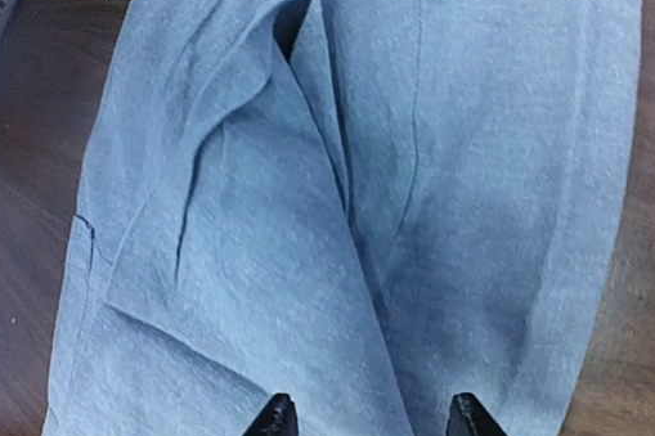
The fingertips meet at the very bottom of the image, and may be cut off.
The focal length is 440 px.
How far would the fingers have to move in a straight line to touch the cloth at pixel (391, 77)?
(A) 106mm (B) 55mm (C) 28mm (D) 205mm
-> A
